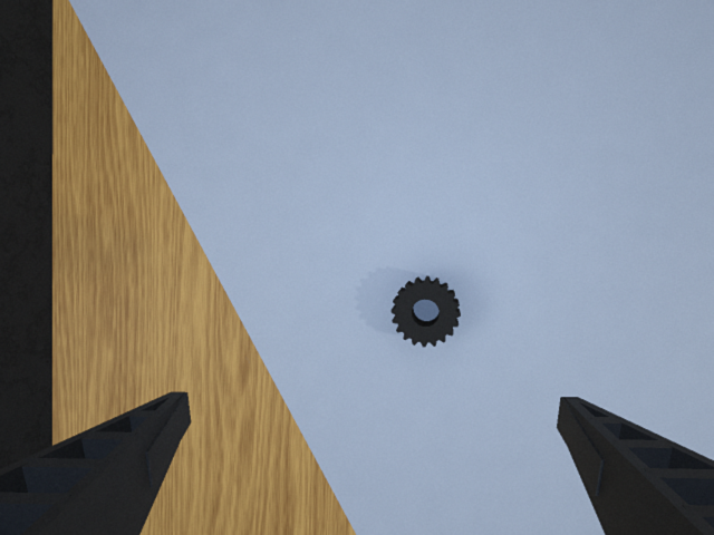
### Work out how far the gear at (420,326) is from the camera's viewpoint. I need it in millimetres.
approximately 237 mm

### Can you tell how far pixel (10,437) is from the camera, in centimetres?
approximately 63.2 cm

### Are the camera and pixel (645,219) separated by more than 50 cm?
no

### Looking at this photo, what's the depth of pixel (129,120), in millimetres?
approximately 273 mm

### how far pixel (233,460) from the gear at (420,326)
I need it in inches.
approximately 5.1 in

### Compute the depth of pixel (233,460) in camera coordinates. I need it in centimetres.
approximately 27.5 cm

